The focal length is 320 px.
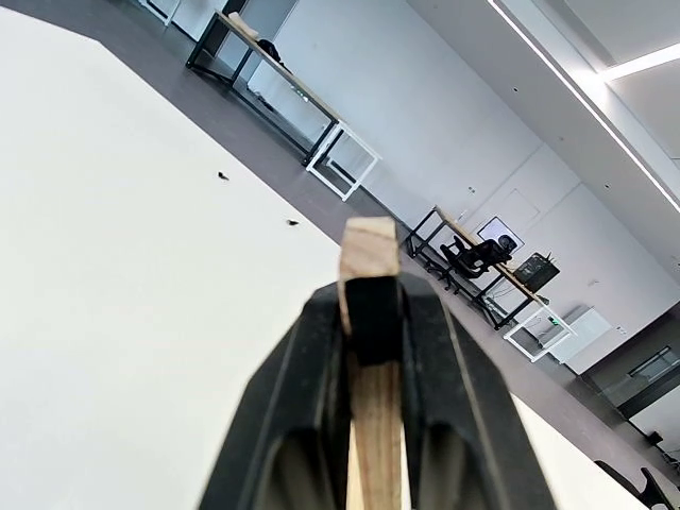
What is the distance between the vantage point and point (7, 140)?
0.248 m

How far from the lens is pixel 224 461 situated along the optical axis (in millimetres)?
53

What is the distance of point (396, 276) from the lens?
2.70 inches

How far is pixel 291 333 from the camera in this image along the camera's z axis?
0.231ft

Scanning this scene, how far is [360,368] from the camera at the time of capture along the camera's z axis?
75mm

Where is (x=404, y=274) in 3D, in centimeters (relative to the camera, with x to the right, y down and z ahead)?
(1.4, 0.1, 8.0)

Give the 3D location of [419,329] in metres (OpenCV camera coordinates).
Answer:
(0.014, 0.012, 0.065)

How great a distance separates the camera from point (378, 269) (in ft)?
0.228

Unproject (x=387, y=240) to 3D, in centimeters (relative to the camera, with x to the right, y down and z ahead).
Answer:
(1.0, -0.8, 7.9)

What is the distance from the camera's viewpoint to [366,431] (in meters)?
0.084

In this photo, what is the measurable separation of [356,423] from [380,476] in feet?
0.077

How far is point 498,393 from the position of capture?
57mm

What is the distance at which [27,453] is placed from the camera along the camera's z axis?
0.125 m
